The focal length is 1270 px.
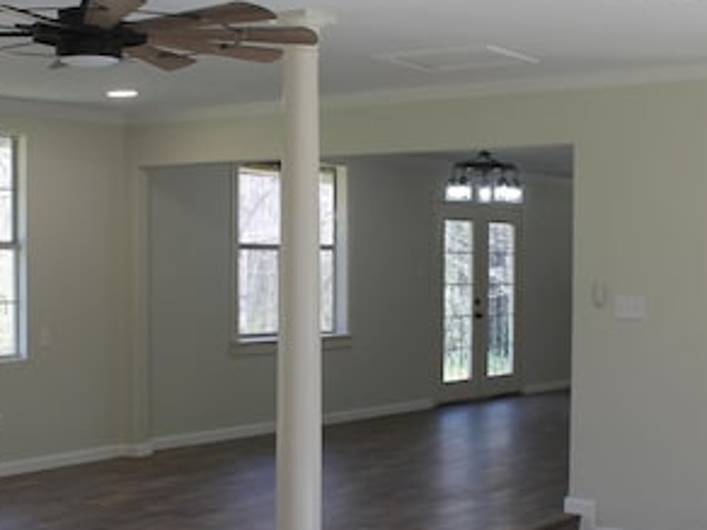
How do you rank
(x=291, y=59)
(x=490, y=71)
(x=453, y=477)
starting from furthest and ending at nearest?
(x=453, y=477)
(x=490, y=71)
(x=291, y=59)

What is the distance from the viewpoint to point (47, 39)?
149 inches

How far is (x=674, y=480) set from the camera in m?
6.47

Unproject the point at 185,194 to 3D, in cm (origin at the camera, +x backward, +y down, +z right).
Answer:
(-907, -50, -121)

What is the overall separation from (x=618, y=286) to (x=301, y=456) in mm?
2357

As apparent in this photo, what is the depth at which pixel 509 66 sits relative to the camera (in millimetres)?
6297

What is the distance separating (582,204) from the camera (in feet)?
22.0

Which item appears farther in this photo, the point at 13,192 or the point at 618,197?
the point at 13,192

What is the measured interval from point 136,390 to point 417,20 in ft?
14.1

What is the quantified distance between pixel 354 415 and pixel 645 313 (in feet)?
14.0

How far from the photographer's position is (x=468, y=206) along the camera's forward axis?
1197 cm

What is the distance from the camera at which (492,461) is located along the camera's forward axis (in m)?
8.47

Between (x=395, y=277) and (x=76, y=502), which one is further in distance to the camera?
(x=395, y=277)

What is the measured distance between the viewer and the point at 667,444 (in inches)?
255

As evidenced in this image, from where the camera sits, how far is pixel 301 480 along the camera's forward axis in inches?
196

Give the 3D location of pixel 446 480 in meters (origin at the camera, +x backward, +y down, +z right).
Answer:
(-7.74, 1.32, 0.57)

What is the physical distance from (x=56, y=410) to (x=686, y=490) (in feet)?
13.0

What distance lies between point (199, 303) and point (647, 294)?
12.3ft

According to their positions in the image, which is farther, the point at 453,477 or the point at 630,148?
the point at 453,477

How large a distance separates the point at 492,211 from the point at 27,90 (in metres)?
6.24

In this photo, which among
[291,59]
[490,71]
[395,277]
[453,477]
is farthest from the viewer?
[395,277]

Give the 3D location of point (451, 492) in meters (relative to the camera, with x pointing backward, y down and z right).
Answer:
(-7.34, 1.32, 0.57)

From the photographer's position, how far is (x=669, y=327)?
6.48 m
